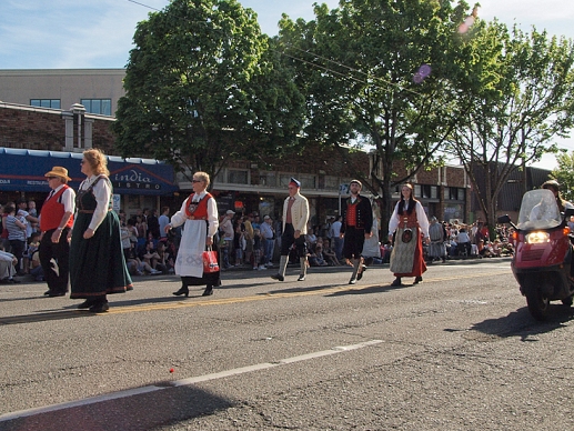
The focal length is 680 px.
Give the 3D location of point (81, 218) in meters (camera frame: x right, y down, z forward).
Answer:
(-2.34, 0.03, 7.81)

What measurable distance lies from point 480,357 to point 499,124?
30.4 metres

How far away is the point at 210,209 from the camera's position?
30.4 feet

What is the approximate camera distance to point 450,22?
29396 mm

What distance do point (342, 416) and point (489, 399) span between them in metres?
1.12

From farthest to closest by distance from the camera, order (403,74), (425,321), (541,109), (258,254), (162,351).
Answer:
(541,109) → (403,74) → (258,254) → (425,321) → (162,351)

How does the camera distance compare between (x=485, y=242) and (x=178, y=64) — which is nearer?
(x=178, y=64)

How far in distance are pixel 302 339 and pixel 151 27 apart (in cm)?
1815

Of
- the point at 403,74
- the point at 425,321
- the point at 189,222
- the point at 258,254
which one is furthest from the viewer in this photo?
the point at 403,74

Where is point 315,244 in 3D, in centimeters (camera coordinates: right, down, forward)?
(96, 97, 2267)

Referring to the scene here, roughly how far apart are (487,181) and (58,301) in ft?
107

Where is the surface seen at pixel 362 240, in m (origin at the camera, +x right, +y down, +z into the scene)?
(1.39, 0.46, 12.63)

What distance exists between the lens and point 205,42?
22.1 meters

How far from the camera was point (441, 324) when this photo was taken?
7.58 metres

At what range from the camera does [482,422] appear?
166 inches

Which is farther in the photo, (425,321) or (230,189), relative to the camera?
(230,189)

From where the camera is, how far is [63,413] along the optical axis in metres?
4.08

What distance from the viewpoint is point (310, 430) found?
3.96 m

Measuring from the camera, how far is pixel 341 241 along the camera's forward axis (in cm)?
2403

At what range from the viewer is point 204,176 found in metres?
9.35

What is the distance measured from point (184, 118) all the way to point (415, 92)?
1134 cm

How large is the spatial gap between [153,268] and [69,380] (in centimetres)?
1349
